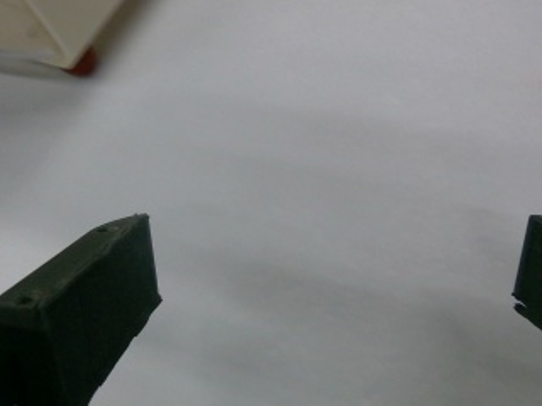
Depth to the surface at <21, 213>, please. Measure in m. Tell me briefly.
0.151 meters, roughly.

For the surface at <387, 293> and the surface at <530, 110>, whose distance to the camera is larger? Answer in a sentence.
The surface at <530, 110> sits farther back.

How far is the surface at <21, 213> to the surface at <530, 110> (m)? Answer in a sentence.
The distance is about 0.208 meters.

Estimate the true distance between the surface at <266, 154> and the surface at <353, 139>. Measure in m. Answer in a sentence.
That's roughly 0.035 meters.

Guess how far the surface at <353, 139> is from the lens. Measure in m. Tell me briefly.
Maybe 0.146 meters.

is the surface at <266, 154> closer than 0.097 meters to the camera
No.

